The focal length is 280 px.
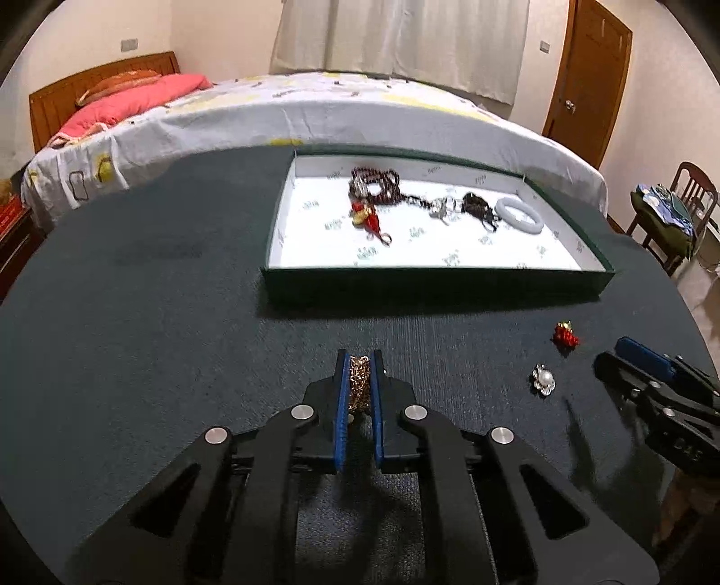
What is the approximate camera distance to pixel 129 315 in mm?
156

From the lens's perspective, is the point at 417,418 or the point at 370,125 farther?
the point at 370,125

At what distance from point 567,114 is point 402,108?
6.987 ft

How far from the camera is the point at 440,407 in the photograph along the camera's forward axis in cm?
14.0

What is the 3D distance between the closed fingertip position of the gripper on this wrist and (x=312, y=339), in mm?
45

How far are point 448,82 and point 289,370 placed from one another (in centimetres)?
196.5

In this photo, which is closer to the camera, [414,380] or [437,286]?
[414,380]

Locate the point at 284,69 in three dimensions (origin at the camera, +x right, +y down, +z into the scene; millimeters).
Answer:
(-503, -1468, 1352)

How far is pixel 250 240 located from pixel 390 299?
0.132 m

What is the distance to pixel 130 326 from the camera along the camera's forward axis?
15.0 cm

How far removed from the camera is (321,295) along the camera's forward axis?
6.78 inches

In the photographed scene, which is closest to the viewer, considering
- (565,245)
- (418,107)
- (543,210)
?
(565,245)

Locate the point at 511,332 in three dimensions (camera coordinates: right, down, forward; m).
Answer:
(0.111, 0.031, 0.181)

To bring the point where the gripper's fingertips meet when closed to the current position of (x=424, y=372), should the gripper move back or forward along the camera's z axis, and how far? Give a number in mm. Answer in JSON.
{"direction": "forward", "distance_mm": 25}

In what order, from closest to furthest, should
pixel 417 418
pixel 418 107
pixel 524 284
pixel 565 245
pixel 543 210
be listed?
pixel 417 418 → pixel 524 284 → pixel 565 245 → pixel 543 210 → pixel 418 107

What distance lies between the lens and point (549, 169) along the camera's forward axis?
0.497m

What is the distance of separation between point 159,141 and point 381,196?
581mm

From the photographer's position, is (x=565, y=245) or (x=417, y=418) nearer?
(x=417, y=418)

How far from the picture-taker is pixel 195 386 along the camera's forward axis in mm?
132

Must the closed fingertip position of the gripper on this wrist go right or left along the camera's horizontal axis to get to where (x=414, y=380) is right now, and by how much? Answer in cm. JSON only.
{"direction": "right", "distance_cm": 3.1}

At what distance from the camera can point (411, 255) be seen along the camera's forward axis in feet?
0.743

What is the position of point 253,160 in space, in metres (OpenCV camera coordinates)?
(-0.172, -0.209, 0.389)

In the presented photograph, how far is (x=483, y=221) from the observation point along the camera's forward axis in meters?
0.283

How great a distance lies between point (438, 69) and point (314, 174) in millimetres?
1726

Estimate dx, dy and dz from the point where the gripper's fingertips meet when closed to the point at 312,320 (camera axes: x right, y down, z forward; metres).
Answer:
(-0.030, -0.016, 0.043)

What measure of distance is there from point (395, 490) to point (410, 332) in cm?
9.8

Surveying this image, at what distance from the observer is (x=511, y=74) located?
127.5 cm
